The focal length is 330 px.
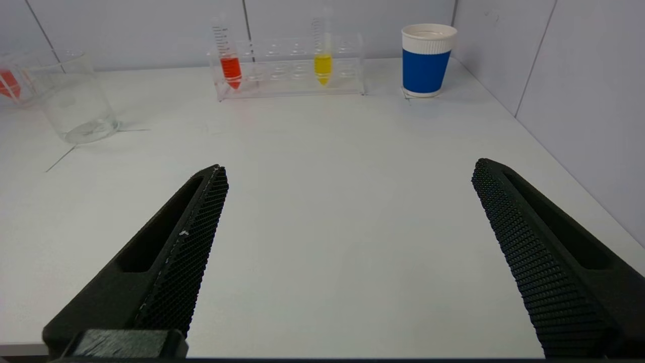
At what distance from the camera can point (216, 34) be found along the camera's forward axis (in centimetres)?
56.6

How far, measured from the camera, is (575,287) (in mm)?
72

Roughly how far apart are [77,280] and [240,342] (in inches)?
6.04

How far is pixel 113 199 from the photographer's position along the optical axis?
1.127ft

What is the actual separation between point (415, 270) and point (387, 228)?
1.93 inches

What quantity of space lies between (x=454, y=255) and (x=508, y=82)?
1.036 ft

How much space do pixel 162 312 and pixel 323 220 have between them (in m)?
0.23

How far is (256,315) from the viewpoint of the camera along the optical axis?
233 mm

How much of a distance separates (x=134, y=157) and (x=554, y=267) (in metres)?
0.44

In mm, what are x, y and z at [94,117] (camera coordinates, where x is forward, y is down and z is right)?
(436, -91, -308)

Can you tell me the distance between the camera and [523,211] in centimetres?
9.3

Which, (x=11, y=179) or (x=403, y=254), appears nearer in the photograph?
(x=403, y=254)

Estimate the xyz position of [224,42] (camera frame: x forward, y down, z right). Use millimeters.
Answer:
(552, -243, -170)

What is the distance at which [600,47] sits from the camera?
0.992 feet

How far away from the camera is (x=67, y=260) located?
280 millimetres

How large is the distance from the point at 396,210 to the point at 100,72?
2.282ft

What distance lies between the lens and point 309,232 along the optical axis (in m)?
0.29

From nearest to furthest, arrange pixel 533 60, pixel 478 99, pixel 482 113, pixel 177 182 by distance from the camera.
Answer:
pixel 177 182, pixel 533 60, pixel 482 113, pixel 478 99

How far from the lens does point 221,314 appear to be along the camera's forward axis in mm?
235

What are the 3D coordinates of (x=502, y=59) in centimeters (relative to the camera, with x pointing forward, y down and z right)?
(47.2, -18.3, 25.6)

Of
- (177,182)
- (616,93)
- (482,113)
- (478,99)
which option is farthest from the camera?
(478,99)

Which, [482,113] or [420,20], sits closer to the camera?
[482,113]
